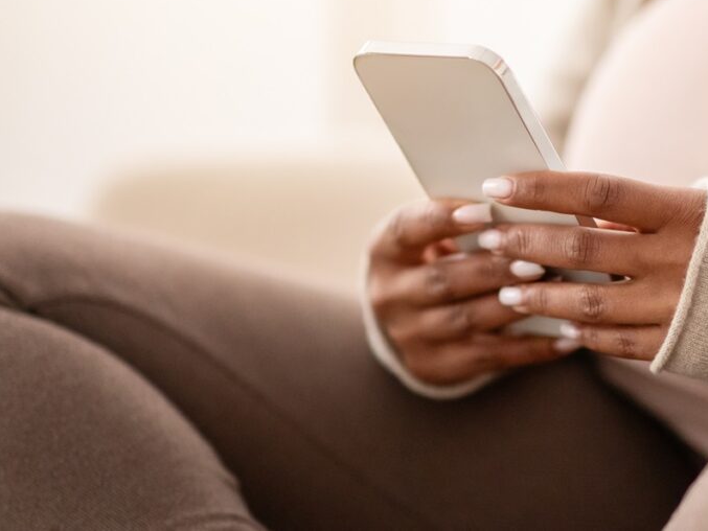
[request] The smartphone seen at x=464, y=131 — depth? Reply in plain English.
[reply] The smartphone seen at x=464, y=131 sits 66.6 cm from the camera.
